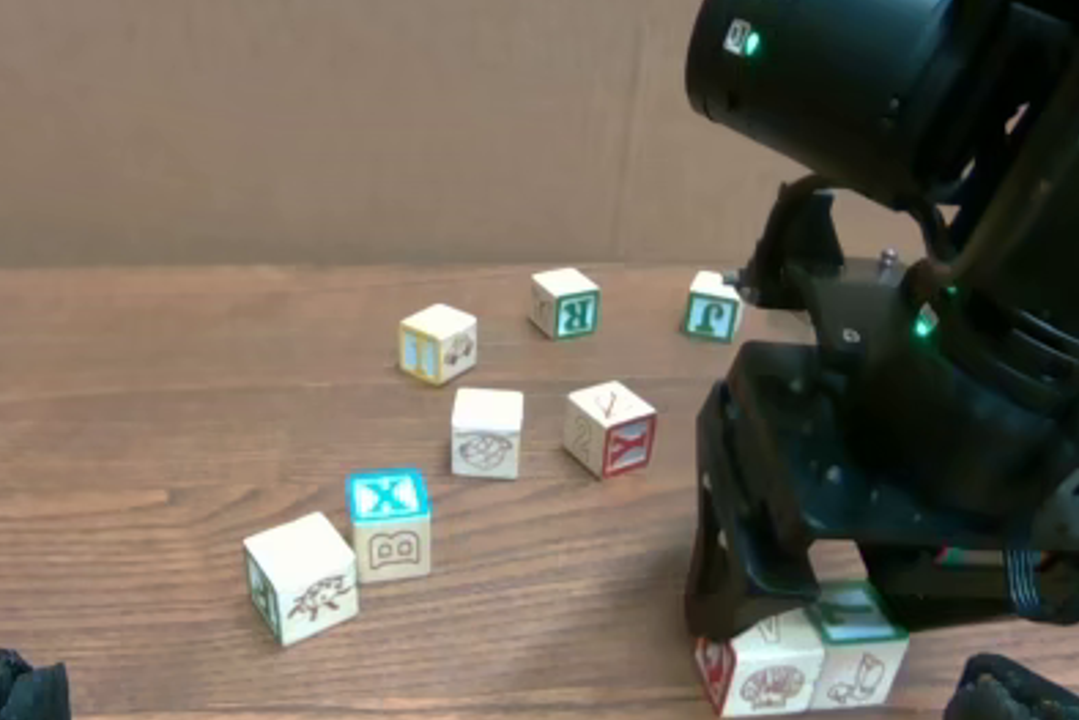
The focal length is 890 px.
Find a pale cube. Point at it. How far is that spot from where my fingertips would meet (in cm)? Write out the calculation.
Where the fingertips would meet: pixel (464, 704), depth ≈ 9.5 cm
Pale cube: pixel (390, 494), depth ≈ 34.5 cm
Forward = object depth − fingertip depth = 34.5 − 9.5 = 25.0 cm
Right of the fingertips ≈ -3.1 cm
Down from the fingertips ≈ 0.7 cm
Straight-line distance = √(forward² + right² + down²) = √(25.0² + (-3.1)² + 0.7²) = 25.2 cm
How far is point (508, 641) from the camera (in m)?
0.323
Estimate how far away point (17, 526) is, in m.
0.369
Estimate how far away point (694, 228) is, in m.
0.623
